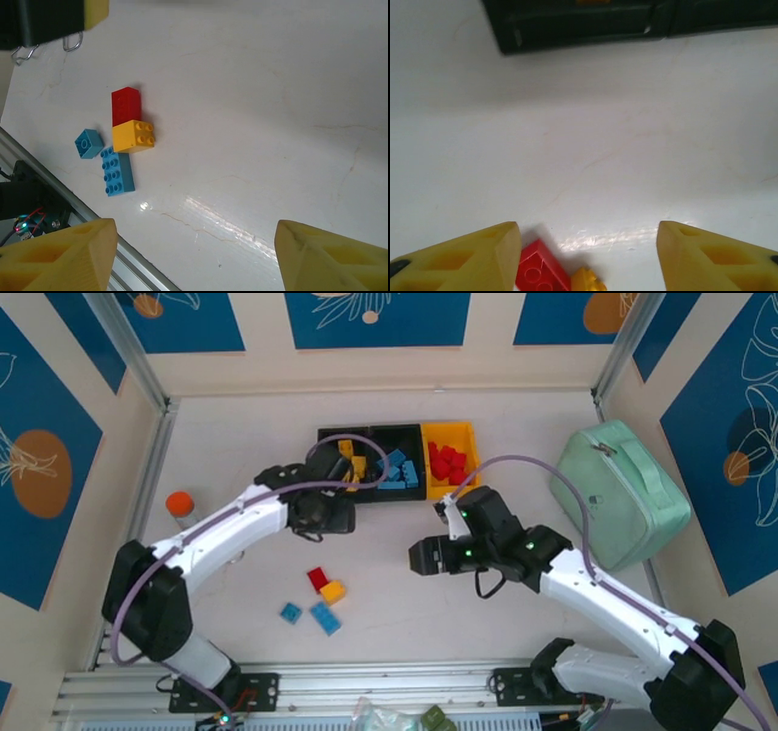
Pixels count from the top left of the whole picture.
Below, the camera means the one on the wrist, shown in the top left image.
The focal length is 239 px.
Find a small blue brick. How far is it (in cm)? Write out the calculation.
Location: (89, 143)
Endpoints: (84, 129), (94, 156)
Size in the image = sqrt((94 - 84)**2 + (156 - 129)**2) = 29 px
Physical size ~ 4.1 cm
Depth = focal length * physical size / size in the image = 239 * 4.1 / 29 = 33.8 cm
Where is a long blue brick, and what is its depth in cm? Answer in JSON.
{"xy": [117, 171], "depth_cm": 30.3}
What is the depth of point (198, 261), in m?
0.256
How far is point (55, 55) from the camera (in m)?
0.444
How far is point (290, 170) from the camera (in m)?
0.214
